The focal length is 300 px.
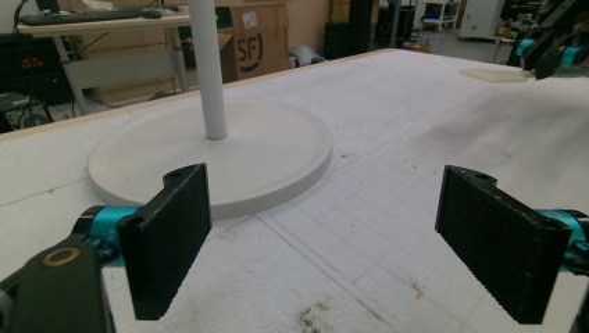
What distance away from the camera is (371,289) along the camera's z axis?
0.496 feet

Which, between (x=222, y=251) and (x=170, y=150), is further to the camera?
(x=170, y=150)

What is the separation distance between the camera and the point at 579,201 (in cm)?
21.2

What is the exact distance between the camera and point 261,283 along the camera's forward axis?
6.05 inches

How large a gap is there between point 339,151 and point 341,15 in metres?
3.343

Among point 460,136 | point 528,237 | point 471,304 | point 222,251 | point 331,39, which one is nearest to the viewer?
point 528,237

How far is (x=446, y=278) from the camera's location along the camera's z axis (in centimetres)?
15.7

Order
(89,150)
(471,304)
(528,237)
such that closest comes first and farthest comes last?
1. (528,237)
2. (471,304)
3. (89,150)

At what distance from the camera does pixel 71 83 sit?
5.097 feet

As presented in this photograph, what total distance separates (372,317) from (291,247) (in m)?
0.058

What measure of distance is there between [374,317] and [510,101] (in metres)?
0.387

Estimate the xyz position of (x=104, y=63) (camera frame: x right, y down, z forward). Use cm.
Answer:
(-103.1, -56.3, 162.5)

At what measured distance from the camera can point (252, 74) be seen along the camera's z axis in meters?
1.928

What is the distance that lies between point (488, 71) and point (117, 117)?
23.53 inches

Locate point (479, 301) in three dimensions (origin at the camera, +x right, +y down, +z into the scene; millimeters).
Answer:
(90, 65, 145)

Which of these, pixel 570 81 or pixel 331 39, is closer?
pixel 570 81

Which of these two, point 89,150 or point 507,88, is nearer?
point 89,150

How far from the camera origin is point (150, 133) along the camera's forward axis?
285mm

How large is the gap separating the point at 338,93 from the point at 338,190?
0.767ft

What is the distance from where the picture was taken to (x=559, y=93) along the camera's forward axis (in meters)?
0.423

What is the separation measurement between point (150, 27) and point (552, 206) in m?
1.538

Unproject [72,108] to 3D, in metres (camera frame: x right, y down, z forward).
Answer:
(-1.572, -0.410, 2.119)

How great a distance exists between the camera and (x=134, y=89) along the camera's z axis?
7.637ft
